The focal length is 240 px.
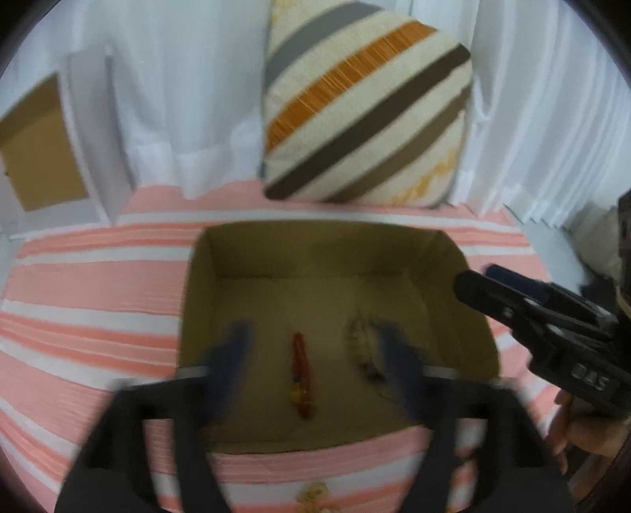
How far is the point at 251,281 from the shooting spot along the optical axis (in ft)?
0.961

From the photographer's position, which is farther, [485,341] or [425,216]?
[425,216]

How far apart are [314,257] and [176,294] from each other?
180mm

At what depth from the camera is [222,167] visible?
1.261 ft

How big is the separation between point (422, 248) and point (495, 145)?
0.363 m

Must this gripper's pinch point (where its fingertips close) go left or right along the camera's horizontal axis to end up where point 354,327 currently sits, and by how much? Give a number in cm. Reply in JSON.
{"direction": "right", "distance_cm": 4.9}

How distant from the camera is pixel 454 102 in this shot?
1.058 feet

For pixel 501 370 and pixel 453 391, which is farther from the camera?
pixel 501 370

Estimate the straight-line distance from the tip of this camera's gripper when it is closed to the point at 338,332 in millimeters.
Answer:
153

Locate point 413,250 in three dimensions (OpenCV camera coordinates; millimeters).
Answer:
(130, -13, 299)

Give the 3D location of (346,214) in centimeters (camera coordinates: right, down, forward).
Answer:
(5.7, -8.1, 41.8)

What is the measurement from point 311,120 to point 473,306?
1.037 ft

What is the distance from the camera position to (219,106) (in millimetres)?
298

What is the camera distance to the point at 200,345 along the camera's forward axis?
7.55 inches

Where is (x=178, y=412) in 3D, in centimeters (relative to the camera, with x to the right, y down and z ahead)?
(-4.2, 4.7, 5.7)

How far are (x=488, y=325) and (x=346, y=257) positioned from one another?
18.6 cm

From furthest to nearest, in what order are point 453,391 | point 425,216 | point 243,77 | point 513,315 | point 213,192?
point 425,216, point 213,192, point 243,77, point 513,315, point 453,391

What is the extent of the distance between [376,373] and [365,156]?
0.311 metres

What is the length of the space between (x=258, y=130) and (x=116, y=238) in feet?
1.005

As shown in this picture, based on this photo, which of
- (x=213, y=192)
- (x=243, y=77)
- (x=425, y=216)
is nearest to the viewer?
(x=243, y=77)

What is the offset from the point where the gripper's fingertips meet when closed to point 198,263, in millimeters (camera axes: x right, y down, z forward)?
(-106, -32, 79)

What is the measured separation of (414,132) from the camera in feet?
1.106

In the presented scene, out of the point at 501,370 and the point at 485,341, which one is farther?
the point at 485,341

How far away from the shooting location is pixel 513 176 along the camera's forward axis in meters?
0.459

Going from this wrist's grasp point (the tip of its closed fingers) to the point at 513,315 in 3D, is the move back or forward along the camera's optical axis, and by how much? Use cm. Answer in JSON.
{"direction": "back", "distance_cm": 4.2}

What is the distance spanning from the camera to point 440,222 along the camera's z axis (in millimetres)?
454

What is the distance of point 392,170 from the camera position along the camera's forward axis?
37.8 centimetres
